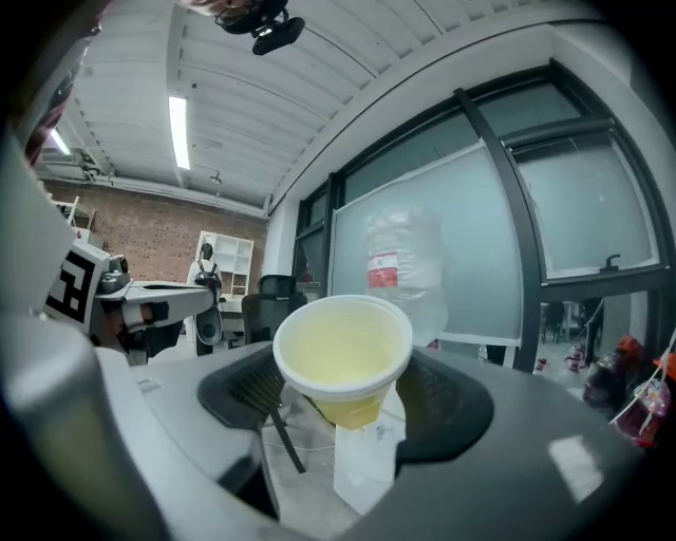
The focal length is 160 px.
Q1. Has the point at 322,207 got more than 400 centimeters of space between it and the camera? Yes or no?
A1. no

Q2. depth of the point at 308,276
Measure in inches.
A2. That's 90.0 inches.

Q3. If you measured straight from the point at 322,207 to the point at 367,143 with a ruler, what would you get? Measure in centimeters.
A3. roughly 112.1 centimeters

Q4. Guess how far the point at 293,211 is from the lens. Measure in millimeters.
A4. 2561 millimeters from the camera.

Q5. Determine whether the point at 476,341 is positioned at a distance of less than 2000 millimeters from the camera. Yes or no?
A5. yes

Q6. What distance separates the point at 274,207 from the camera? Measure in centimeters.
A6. Around 298.8 centimeters.

